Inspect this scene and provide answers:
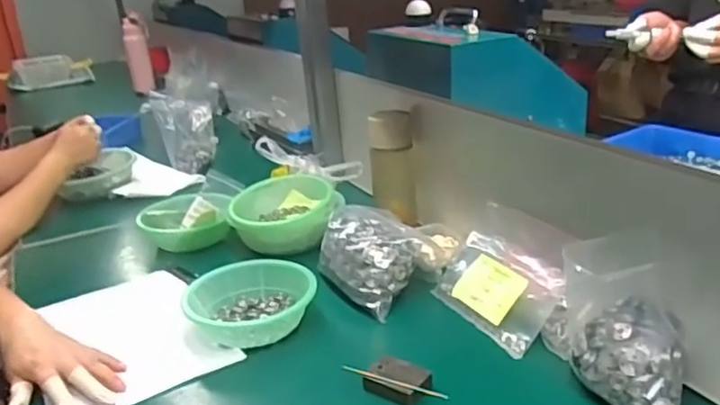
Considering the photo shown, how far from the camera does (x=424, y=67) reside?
4.293ft

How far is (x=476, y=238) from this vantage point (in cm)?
87.6

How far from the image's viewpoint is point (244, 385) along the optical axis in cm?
77.0

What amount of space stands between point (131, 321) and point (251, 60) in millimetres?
1233

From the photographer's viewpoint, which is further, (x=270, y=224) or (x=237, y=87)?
(x=237, y=87)

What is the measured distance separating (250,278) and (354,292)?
163 mm

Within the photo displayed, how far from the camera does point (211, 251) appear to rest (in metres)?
1.124

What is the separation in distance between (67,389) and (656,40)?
1.058 metres

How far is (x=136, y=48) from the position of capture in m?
2.359

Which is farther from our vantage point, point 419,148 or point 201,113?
point 201,113

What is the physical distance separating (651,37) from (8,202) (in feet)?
3.945

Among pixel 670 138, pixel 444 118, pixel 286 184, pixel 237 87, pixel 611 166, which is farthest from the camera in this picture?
pixel 237 87

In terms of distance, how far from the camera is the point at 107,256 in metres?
1.336

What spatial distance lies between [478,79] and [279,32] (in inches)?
30.99

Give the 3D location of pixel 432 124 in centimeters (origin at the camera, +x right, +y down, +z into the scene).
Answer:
(11.2, -12.0, 100.2)

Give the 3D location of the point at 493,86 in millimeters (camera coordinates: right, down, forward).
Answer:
(231, -200, 1123)

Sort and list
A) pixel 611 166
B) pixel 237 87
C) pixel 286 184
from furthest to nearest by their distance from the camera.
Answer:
pixel 237 87, pixel 286 184, pixel 611 166

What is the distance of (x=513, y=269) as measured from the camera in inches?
31.29

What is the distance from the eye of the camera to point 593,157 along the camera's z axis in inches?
29.67

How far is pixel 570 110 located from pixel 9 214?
105.3 centimetres

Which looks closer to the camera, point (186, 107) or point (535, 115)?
point (535, 115)

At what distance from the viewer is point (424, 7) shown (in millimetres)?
1280

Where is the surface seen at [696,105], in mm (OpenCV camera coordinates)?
(659, -190, 1275)
